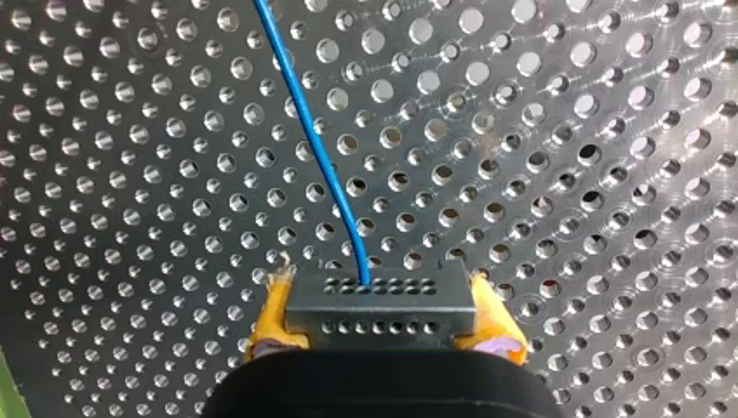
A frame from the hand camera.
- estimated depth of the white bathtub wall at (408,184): No white bathtub wall in this image
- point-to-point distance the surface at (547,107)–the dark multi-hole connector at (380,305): 13.8cm
